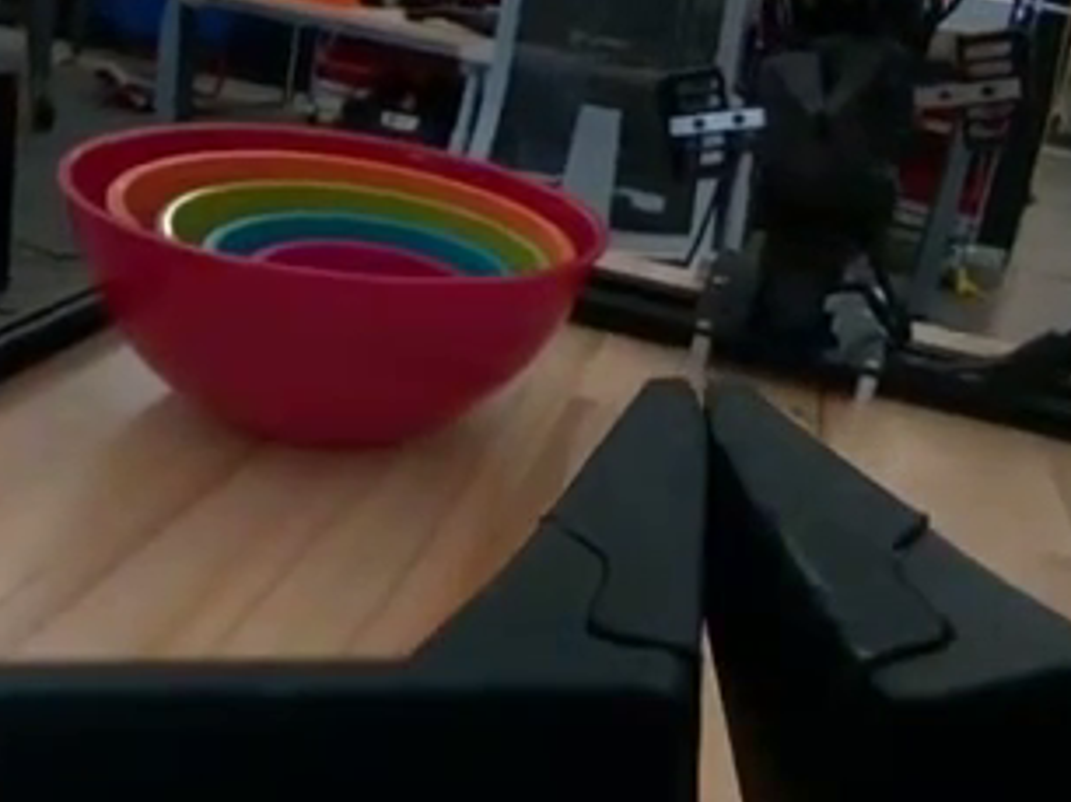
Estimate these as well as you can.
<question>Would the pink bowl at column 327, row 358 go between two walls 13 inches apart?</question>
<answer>Yes</answer>
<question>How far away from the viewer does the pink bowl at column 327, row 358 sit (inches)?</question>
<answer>18.3 inches or so.</answer>
